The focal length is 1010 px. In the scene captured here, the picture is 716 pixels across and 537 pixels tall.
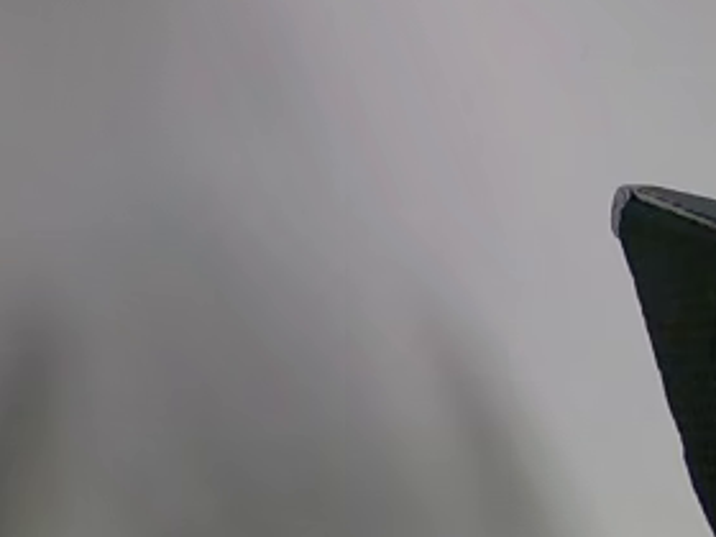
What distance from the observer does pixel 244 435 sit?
168 mm

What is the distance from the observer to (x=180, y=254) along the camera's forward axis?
0.183 meters

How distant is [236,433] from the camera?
16.8 cm

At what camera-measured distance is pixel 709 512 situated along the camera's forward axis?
96 mm

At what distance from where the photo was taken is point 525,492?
188mm

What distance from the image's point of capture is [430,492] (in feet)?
0.590

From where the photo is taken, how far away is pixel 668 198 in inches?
4.06

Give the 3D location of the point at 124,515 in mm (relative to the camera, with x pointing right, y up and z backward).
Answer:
(-35, -37, -149)

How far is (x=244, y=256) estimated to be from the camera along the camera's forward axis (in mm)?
191

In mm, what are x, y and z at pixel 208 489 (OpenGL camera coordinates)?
(-24, -34, -160)

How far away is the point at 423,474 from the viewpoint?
181 millimetres
